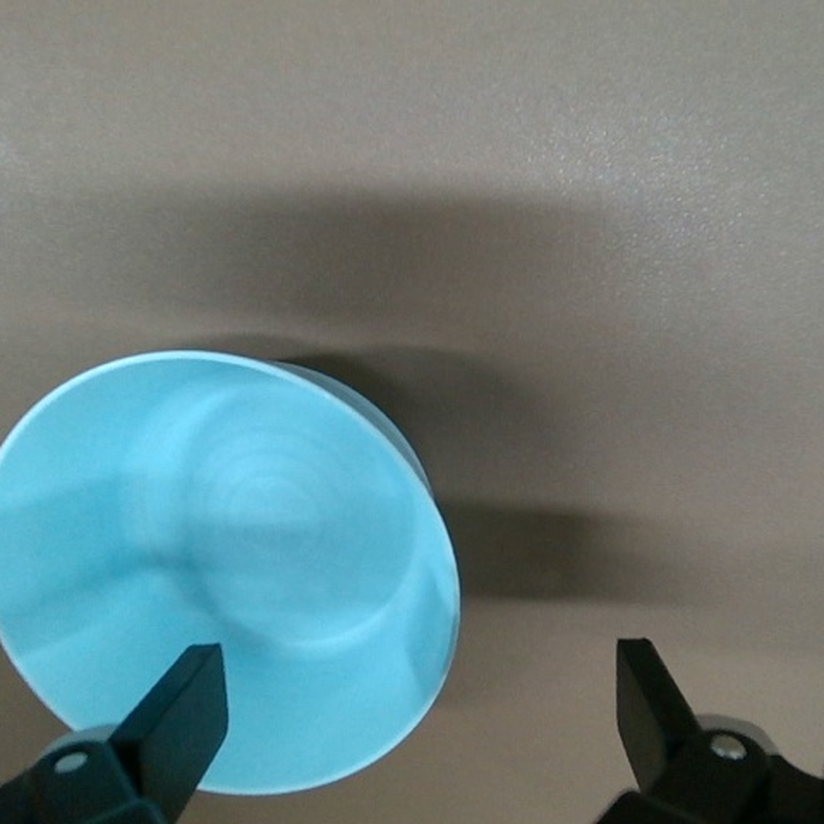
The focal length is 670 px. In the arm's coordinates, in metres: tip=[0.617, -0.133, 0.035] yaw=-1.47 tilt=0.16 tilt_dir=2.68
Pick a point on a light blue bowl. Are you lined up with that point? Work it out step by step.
Light blue bowl: pixel (181, 498)
Spot straight below the gripper: (427, 634)
Gap right in the picture ≈ -0.079 m
Gap up in the picture ≈ 0.025 m
Picture right, in the arm's axes = (cos(yaw), sin(yaw)) = (cos(-1.47), sin(-1.47)) = (0.101, -0.995)
Picture up, in the arm's axes = (-sin(yaw), cos(yaw)) = (0.995, 0.101)
Move = gap right * picture right + gap up * picture up = -0.079 * (0.101, -0.995) + 0.025 * (0.995, 0.101) = (0.017, 0.081) m
New position = tip + move = (0.617, -0.133) + (0.017, 0.081) = (0.634, -0.052) m
Length of the move = sqrt(0.017^2 + 0.081^2) = 0.083 m
Lined up (within 0.02 m)? 0.083 >= 0.02, so no
